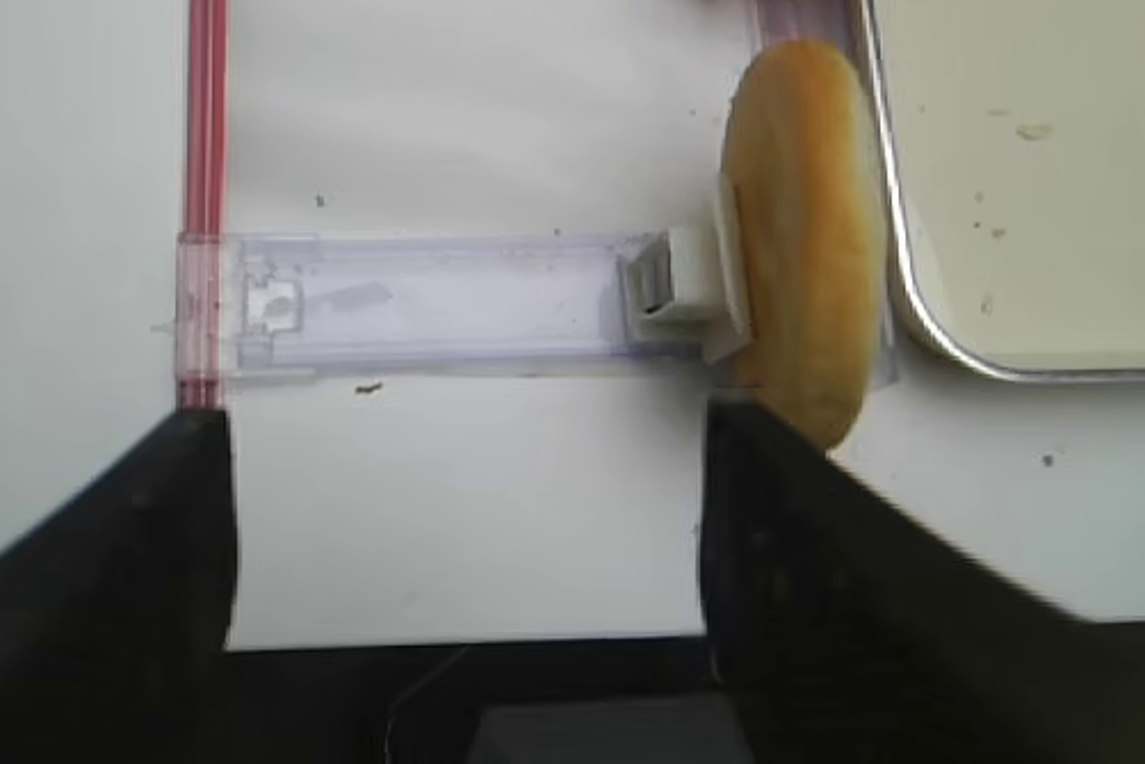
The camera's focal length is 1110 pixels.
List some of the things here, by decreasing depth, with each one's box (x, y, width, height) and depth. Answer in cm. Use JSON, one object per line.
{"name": "clear plastic rail", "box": [178, 235, 525, 144], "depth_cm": 29.9}
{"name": "brown bread bun", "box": [723, 41, 164, 408], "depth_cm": 22.8}

